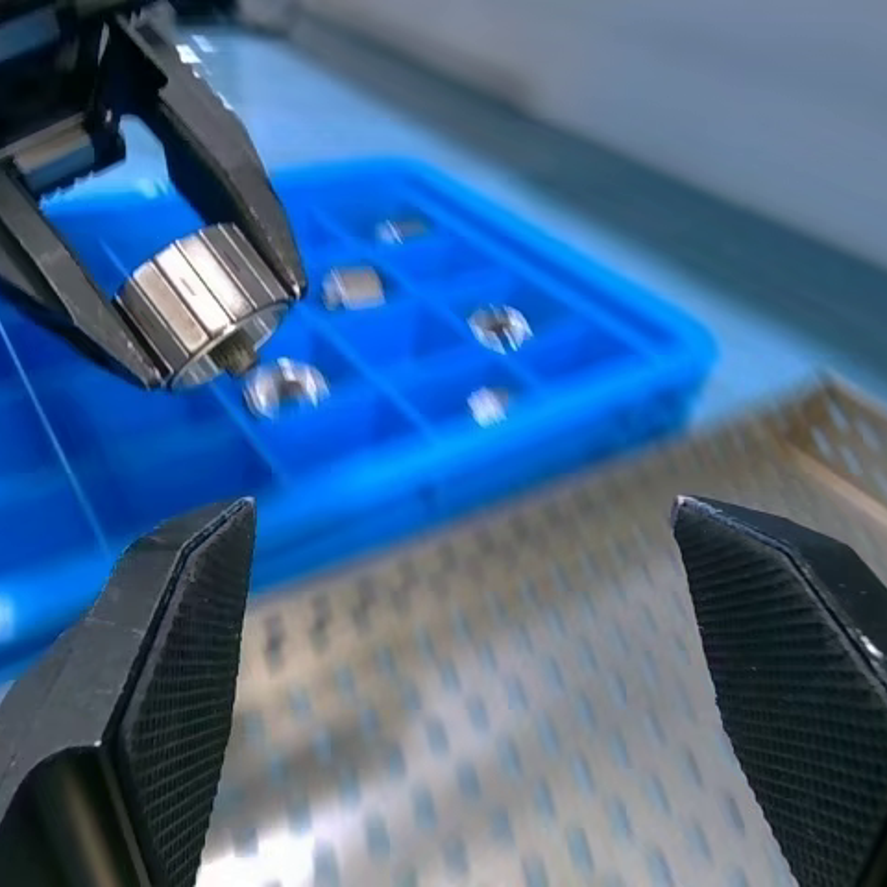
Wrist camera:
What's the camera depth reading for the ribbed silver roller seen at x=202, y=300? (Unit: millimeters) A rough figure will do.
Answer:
144 millimetres
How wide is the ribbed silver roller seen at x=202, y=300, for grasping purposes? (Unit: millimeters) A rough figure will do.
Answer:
29 millimetres
